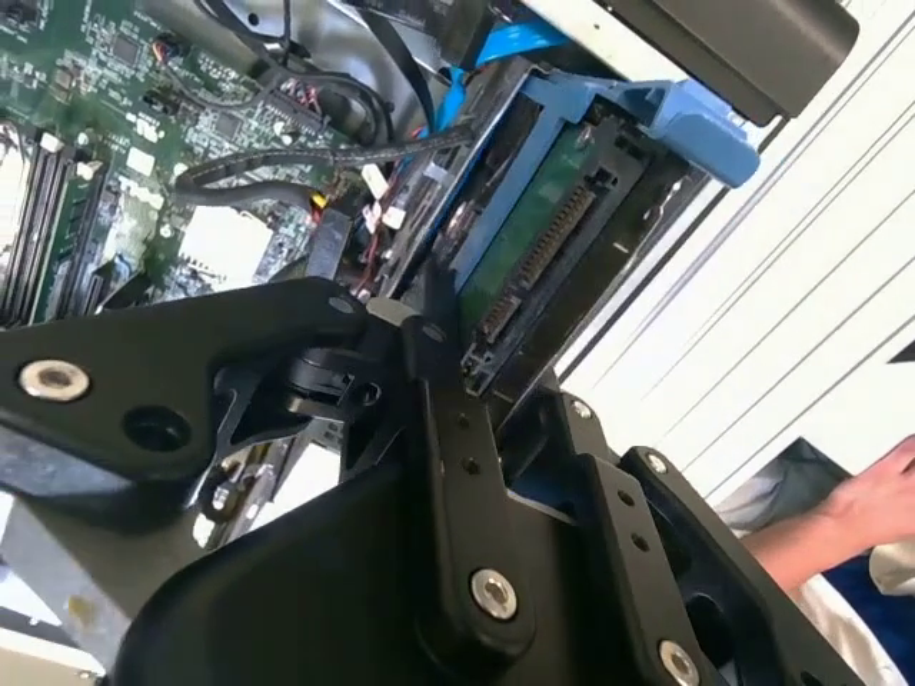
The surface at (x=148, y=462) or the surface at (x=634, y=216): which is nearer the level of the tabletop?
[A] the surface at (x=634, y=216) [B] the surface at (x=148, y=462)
A
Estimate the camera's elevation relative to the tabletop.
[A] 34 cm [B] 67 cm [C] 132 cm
A
